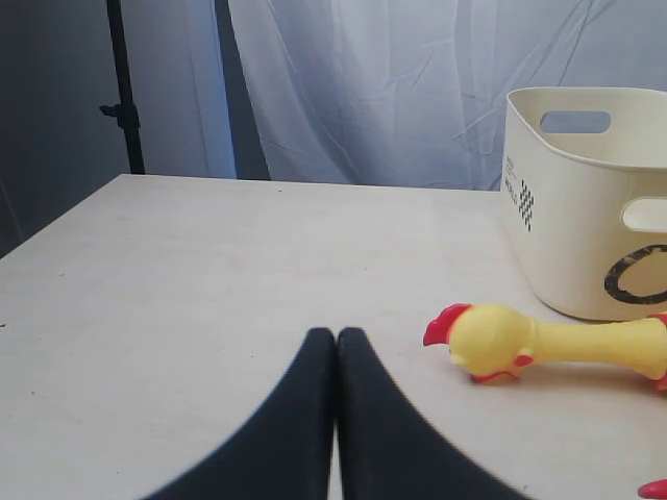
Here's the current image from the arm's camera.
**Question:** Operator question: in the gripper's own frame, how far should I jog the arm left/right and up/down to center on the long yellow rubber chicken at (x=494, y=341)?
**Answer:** Move the gripper 0.108 m right and 0.124 m down.

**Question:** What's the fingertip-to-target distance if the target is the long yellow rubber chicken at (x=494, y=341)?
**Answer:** My estimate: 0.259 m.

